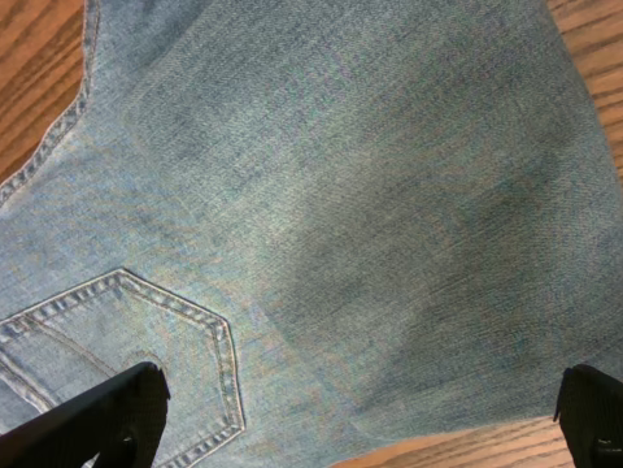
Query: If the back pocket @ (116,324) were nudged slightly to the right from the camera's view, would the back pocket @ (116,324) and the denim @ (309,216) end up closer together or further apart?
a) further apart
b) closer together
Result: b
Query: If the image were spun a whole turn in its own plane, would the back pocket @ (116,324) lie to the left or right of the denim @ (309,216)?
a) left
b) right
Result: a
Query: A scanner reads this picture one horizontal line at a time, beginning with the top line. Which of the denim @ (309,216) or the back pocket @ (116,324) does it reach first?
a) the denim
b) the back pocket
Result: a
Query: If this photo were turned upside down, which would then appear higher in it: the back pocket @ (116,324) or the denim @ (309,216)?
a) the back pocket
b) the denim
Result: a
